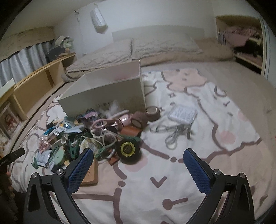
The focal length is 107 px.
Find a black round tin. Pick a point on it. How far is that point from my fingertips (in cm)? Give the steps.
Where the fingertips would meet: pixel (139, 147), depth ≈ 12.9 cm
Black round tin: pixel (128, 149), depth ≈ 20.5 cm
Ahead = object depth − fingertip depth = 20.5 − 12.9 = 7.6 cm
Right of the fingertips ≈ -2.1 cm
Down from the fingertips ≈ 2.5 cm
Straight-line distance = √(ahead² + right² + down²) = √(7.6² + (-2.1)² + 2.5²) = 8.3 cm
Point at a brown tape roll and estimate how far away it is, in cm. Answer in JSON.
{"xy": [152, 113], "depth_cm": 27.8}
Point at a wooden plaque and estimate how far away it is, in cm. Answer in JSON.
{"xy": [91, 174], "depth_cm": 17.5}
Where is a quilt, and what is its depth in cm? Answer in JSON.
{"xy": [122, 51], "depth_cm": 83.2}
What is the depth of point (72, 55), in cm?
100.6
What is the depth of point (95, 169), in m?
0.19
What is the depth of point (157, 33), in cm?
86.4
